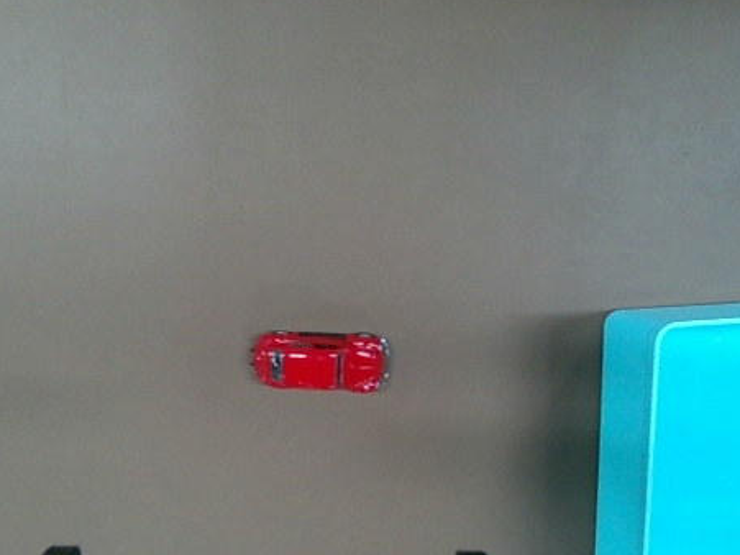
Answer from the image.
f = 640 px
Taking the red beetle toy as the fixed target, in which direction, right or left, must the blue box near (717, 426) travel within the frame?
left
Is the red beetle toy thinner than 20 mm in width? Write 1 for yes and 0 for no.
0
